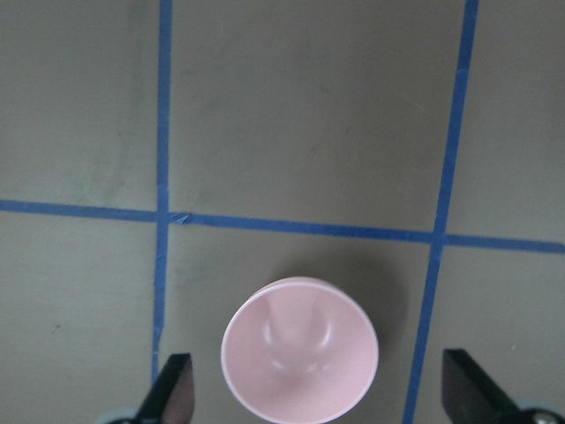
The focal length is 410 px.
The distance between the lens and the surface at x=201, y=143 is 34cm.
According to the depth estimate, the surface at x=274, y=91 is 33cm from the camera.
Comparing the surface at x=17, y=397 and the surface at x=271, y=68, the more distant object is the surface at x=17, y=397.
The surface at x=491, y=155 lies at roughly 33cm from the camera.
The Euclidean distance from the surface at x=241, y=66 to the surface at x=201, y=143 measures 7cm.
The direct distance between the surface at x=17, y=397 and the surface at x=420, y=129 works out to 44cm.
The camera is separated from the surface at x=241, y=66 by 33cm.
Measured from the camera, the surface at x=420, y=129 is 33cm away.
